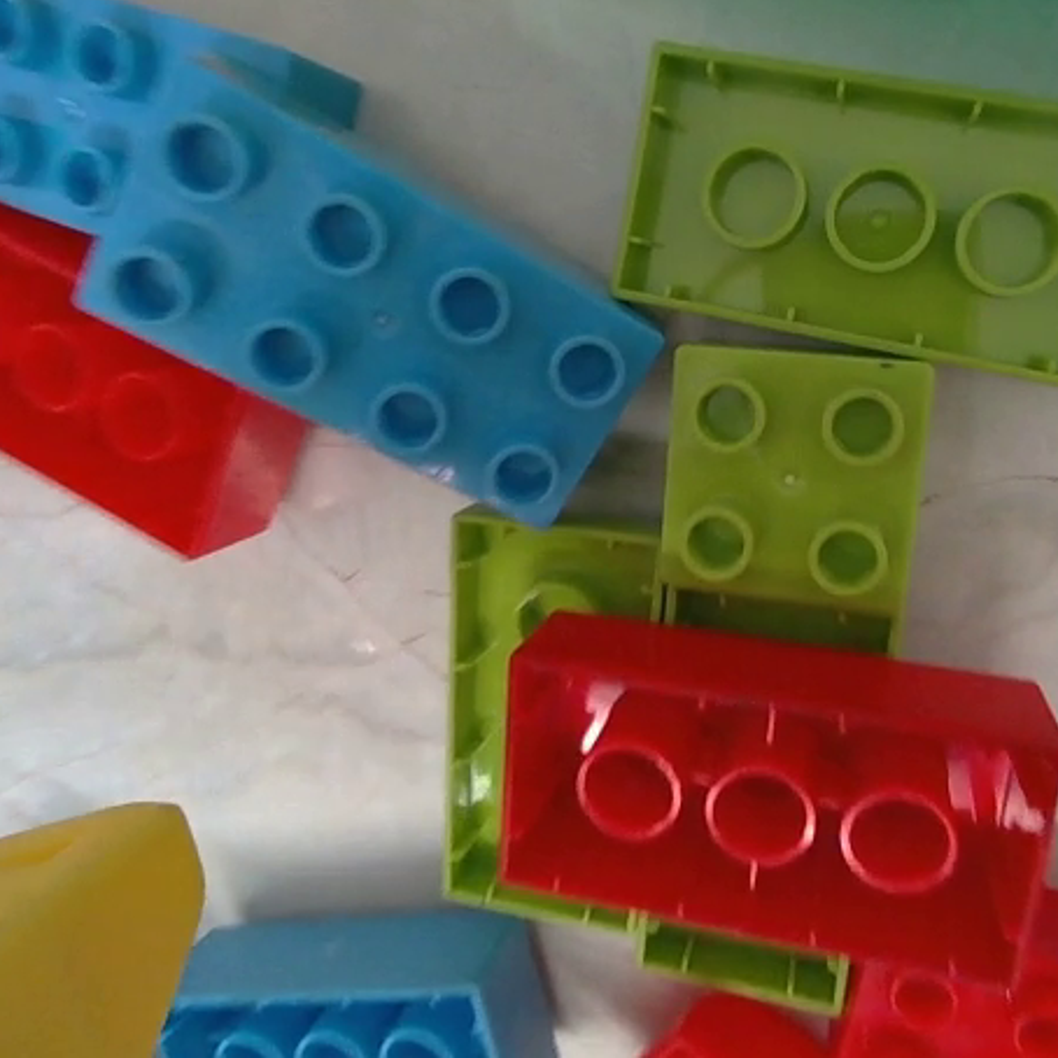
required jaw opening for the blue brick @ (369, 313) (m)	0.032
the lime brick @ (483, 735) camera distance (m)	0.146
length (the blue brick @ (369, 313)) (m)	0.062
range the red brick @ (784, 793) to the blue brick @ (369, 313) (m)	0.076
